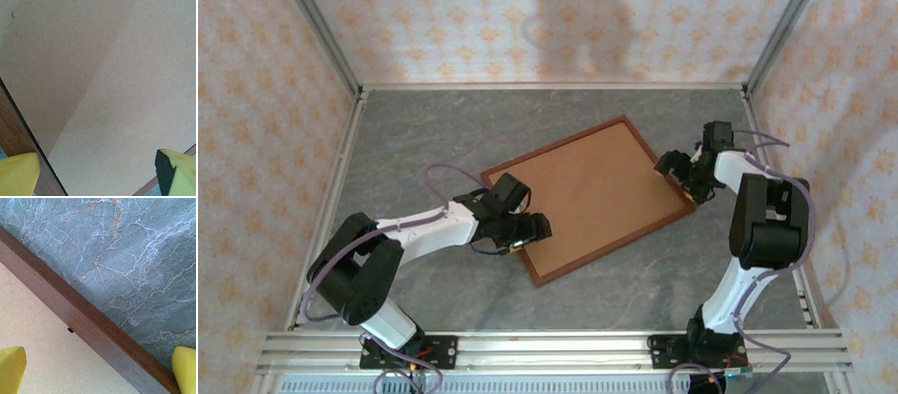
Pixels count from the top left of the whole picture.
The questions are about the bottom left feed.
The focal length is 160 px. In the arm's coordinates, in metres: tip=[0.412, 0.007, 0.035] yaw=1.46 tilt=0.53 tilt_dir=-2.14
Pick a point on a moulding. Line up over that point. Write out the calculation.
Moulding: pixel (68, 308)
Where the gripper would land: (103, 350)
Offset right in the image: about -0.024 m
Offset up in the image: about 0.024 m
Image right, in the arm's axes = (cos(yaw), sin(yaw)) = (cos(1.46), sin(1.46)) = (0.111, 0.994)
Image up, in the arm's axes = (-sin(yaw), cos(yaw)) = (-0.994, 0.111)
Move = offset right * image right + offset up * image up = -0.024 * (0.111, 0.994) + 0.024 * (-0.994, 0.111) = (-0.027, -0.021) m
Target = tip + move = (0.412, 0.007) + (-0.027, -0.021) = (0.385, -0.014) m
Length of the move = sqrt((-0.027)^2 + (-0.021)^2) = 0.034 m
Already lined up (within 0.02 m)? 0.034 >= 0.02, so no
